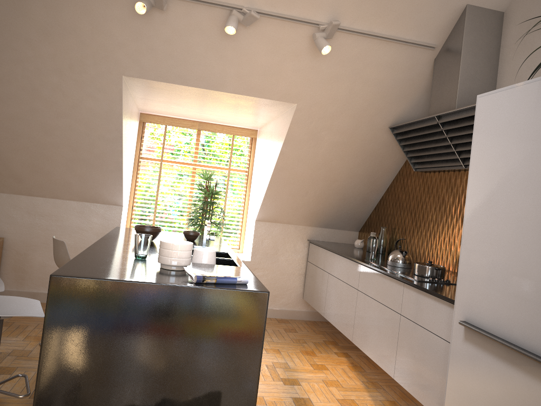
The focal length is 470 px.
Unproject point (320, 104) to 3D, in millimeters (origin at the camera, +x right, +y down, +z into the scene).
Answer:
(437, -676, 4050)

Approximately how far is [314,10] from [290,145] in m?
1.38

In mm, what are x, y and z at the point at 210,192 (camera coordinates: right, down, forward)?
(-683, 109, 5334)

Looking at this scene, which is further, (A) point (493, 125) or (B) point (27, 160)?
(B) point (27, 160)

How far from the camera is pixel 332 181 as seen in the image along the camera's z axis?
4.84m

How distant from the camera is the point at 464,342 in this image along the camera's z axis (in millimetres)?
2197

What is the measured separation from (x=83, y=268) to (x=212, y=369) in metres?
0.79

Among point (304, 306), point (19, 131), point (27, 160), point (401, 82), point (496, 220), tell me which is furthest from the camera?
point (304, 306)

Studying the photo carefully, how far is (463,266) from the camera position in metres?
2.28

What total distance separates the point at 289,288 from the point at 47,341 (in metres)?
3.58

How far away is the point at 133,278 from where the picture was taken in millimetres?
2200

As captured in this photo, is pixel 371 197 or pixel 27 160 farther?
pixel 371 197

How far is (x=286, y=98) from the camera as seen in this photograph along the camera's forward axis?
157 inches

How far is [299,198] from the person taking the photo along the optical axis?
5039 millimetres

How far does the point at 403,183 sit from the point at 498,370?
2.80m

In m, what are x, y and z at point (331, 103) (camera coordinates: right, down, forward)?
(0.53, -0.69, 4.04)

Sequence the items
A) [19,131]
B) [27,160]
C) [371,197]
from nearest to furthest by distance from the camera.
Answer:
1. [19,131]
2. [27,160]
3. [371,197]

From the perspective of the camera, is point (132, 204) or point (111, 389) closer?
point (111, 389)

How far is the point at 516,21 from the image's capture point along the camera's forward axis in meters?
3.29

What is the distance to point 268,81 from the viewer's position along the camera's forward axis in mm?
3836

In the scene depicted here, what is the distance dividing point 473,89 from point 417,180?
118cm

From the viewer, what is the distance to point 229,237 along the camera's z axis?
5938 mm

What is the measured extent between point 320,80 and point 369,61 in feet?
1.35
